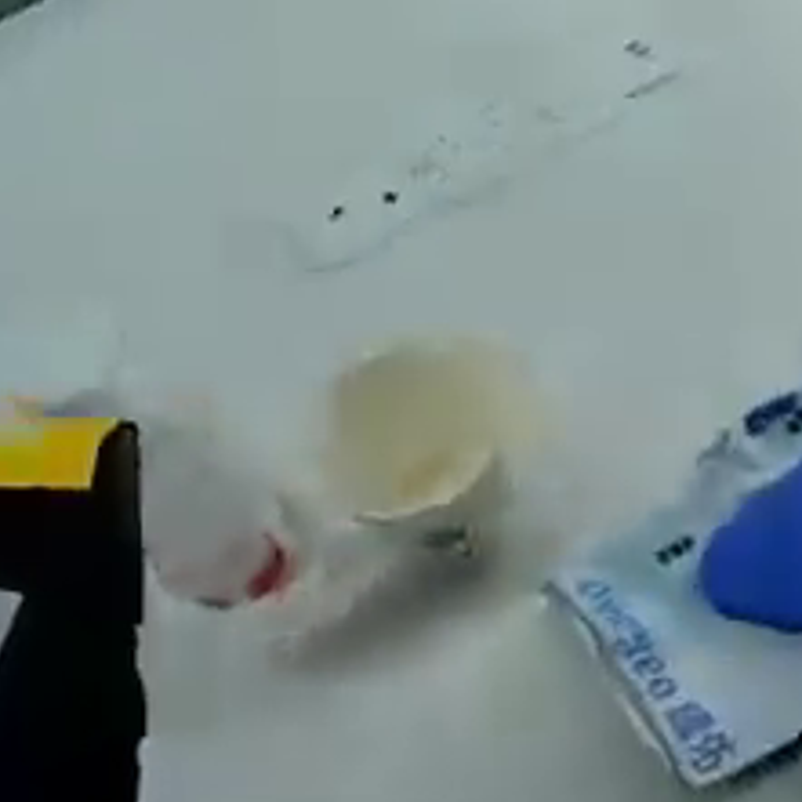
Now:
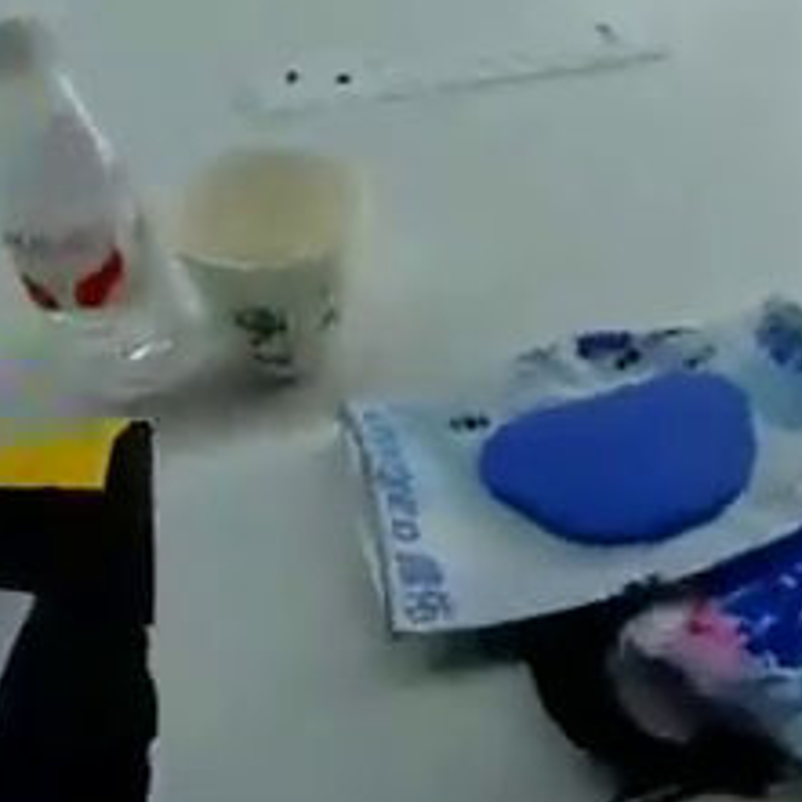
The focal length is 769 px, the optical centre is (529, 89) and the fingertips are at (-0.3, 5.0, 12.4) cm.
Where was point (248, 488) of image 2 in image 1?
[481, 688]
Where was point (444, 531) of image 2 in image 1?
[697, 673]
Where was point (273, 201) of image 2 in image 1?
[414, 416]
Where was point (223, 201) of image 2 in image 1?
[362, 435]
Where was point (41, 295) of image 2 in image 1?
[215, 603]
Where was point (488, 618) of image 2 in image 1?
[770, 744]
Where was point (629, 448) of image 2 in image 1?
out of view
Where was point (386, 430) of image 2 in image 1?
[604, 593]
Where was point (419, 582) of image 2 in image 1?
[694, 732]
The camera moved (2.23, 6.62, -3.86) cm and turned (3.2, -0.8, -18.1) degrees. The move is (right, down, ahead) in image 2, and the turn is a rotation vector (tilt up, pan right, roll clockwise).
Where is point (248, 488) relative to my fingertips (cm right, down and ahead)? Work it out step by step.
In image 1: (481, 688)
Lens distortion: too large to triangulate
Estimated depth ~ 24.9 cm
Right of the camera ~ -10.6 cm
Down from the camera ~ 15.1 cm
From the fingertips = (right, down, depth) - fingertips = (-10.6, 15.1, 24.9) - (-0.3, 5.0, 12.4) = (-10.3, 10.1, 12.5) cm
Would closing now pinch that exact spot? no
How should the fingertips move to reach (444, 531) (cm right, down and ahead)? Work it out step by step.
In image 1: (697, 673)
Lens distortion: too large to triangulate
Estimated depth ~ 22.9 cm
Right of the camera ~ -2.9 cm
Down from the camera ~ 15.0 cm
From the fingertips = (right, down, depth) - fingertips = (-2.9, 15.0, 22.9) - (-0.3, 5.0, 12.4) = (-2.6, 10.0, 10.5) cm
Would closing now pinch that exact spot? no
